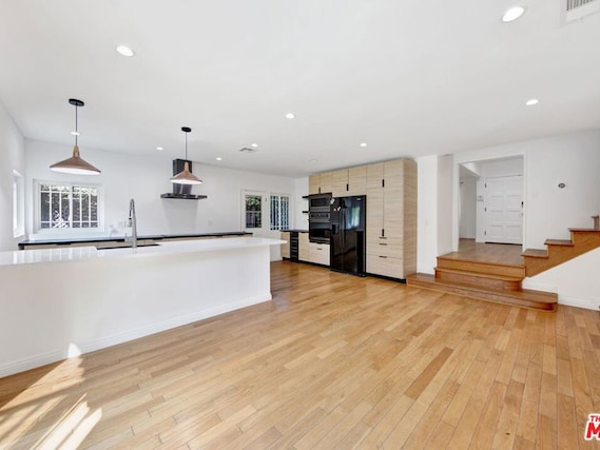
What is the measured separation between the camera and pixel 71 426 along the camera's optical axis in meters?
1.59

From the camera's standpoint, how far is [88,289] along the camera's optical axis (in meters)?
2.54

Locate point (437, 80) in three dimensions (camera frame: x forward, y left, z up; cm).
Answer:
(236, -126, 133)

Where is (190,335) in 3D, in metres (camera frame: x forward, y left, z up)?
(2.84, 1.22, -1.23)

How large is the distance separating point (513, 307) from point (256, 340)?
3.67 meters

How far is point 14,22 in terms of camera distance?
1.66 metres

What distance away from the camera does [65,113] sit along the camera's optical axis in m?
3.10

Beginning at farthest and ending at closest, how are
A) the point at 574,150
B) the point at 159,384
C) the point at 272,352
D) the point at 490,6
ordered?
the point at 574,150
the point at 272,352
the point at 159,384
the point at 490,6

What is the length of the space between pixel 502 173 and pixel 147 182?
30.7ft

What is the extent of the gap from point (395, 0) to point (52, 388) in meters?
3.59

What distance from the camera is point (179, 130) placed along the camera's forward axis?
12.2 feet

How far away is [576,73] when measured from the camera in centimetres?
229

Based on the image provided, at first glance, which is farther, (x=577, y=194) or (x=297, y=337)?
(x=577, y=194)

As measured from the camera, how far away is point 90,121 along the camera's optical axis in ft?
11.0

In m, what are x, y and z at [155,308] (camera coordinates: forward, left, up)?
(2.95, 1.67, -0.96)

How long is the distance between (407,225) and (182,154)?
187 inches

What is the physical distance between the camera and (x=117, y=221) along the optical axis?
4954mm

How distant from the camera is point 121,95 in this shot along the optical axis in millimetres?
2637

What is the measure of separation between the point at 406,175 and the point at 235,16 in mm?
4307

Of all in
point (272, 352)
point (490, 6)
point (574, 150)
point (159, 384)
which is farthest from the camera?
point (574, 150)

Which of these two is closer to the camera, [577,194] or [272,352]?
[272,352]

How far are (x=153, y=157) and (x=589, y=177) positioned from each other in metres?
7.71

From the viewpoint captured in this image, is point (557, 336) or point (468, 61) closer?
point (468, 61)
